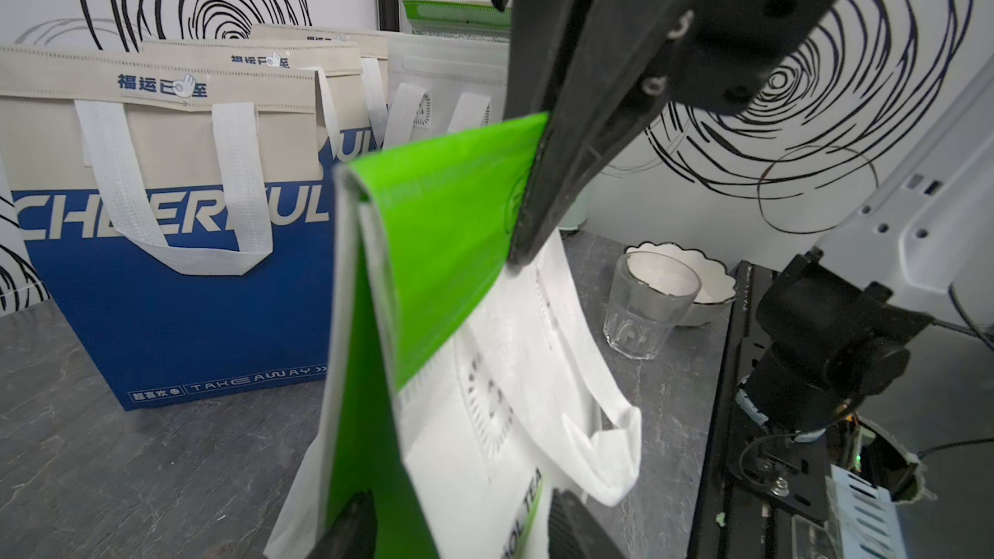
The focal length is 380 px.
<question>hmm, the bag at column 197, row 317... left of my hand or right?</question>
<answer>left</answer>
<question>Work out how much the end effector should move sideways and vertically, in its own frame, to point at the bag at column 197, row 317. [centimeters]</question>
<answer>left by 21.2 and down by 6.4</answer>
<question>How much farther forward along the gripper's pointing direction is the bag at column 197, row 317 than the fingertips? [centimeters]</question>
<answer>20.0</answer>
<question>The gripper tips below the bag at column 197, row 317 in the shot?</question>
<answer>yes</answer>
